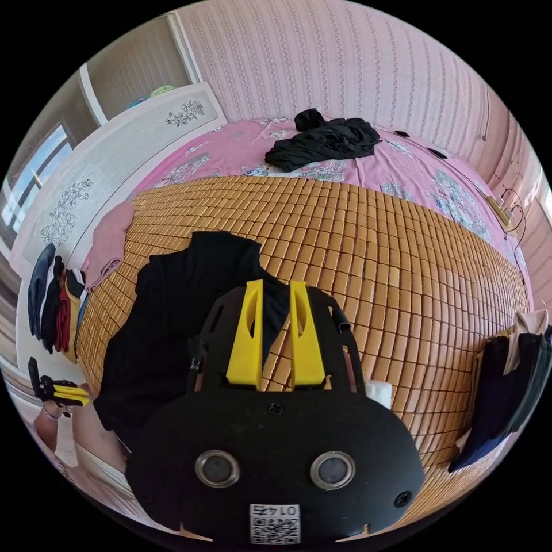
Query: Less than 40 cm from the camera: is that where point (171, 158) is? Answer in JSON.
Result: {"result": false}
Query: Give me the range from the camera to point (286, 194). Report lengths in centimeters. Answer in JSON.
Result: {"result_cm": 37.9}
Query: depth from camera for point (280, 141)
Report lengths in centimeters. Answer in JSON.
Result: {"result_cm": 44.8}
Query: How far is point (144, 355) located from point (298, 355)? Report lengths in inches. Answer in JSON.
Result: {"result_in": 13.1}
